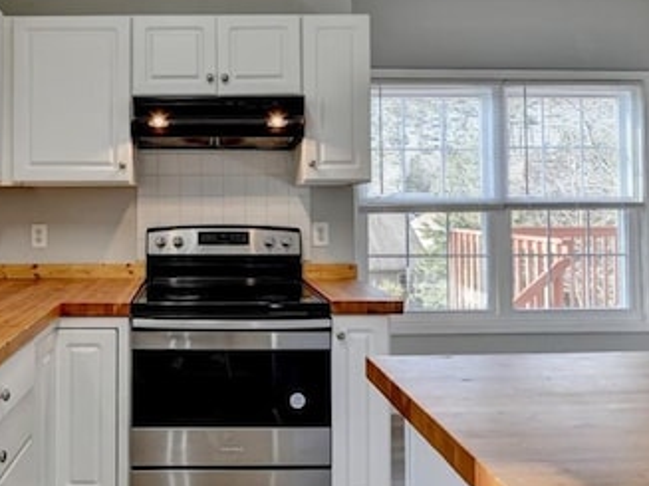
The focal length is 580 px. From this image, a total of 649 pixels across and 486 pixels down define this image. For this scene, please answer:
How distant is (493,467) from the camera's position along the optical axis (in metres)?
0.74

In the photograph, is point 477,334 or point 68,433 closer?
point 68,433

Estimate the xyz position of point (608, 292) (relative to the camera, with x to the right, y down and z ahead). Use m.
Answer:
(1.68, 0.28, 3.93)

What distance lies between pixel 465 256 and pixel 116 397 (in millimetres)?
2357

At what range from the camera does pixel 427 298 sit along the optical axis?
3706 mm

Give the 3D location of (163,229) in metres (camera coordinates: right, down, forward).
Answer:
(-0.76, -0.07, 2.65)

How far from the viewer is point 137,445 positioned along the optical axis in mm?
2089

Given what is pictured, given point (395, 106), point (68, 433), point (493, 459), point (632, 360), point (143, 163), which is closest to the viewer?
point (493, 459)

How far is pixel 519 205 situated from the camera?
375 centimetres

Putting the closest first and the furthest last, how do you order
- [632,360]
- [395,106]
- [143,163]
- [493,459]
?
[493,459] → [632,360] → [143,163] → [395,106]

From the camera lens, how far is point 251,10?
8.80 ft

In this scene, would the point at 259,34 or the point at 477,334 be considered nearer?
the point at 259,34

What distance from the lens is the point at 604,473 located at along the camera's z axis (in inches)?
29.2

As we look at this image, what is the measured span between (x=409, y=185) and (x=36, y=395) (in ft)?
8.13

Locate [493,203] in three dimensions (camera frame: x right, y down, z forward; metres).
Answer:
(0.98, -0.25, 3.72)

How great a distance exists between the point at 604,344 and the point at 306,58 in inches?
103

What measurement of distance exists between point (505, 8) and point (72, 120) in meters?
2.69

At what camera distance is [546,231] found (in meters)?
3.83

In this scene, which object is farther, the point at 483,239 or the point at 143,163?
the point at 483,239

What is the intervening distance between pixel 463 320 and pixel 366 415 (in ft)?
5.31

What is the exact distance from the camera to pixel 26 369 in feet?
5.51

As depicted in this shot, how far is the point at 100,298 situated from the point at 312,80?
1.25 m

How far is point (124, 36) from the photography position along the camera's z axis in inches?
90.9
